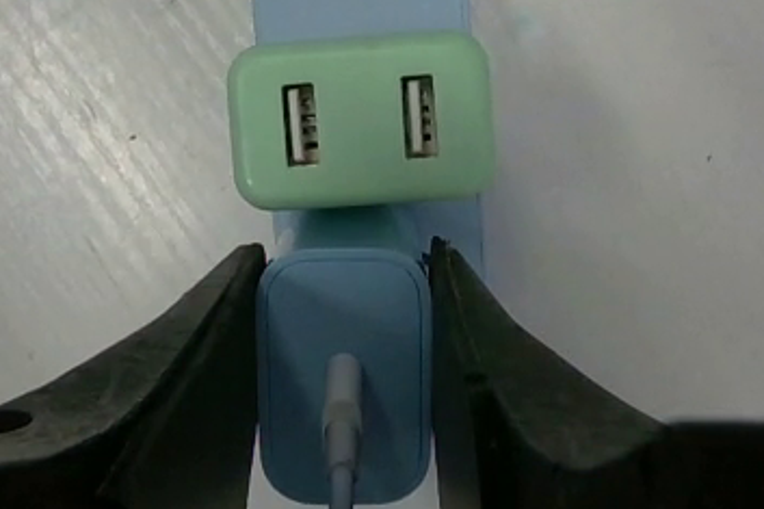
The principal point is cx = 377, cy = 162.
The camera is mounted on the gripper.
What translation vector, in inches, points from the camera to the plug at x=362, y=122? Axes: x right, y down, z forward. -> (-0.1, -0.2, 5.0)
